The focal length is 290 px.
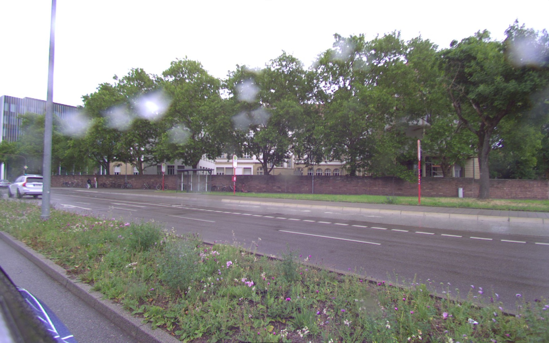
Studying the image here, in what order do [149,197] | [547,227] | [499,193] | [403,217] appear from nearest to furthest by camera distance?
[547,227] < [403,217] < [149,197] < [499,193]

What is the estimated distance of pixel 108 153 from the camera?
44.9 m

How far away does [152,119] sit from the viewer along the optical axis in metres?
41.0

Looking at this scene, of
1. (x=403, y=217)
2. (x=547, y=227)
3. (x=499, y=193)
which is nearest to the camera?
(x=547, y=227)

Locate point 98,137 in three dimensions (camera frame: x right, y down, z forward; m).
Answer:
(-22.13, -4.09, 36.69)

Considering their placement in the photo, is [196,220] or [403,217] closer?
[196,220]

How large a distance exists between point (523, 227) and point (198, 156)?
31363mm

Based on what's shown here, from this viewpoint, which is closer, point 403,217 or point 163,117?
point 403,217

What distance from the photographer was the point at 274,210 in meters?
15.9

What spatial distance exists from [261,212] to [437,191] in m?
27.5

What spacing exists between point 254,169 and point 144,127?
33898 millimetres

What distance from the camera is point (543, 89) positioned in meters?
14.4

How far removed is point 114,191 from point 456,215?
135ft

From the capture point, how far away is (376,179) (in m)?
34.8

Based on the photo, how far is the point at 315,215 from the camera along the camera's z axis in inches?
535

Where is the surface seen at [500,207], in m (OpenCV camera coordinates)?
(11.15, 1.74, 13.80)

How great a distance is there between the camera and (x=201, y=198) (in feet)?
78.8

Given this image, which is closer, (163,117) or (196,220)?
(196,220)

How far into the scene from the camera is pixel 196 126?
3531cm

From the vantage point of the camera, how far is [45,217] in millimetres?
8742

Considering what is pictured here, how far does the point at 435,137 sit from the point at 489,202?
1471cm

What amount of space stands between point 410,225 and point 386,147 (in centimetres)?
2544

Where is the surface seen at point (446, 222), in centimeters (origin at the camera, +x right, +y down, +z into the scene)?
(764, 218, 1236)
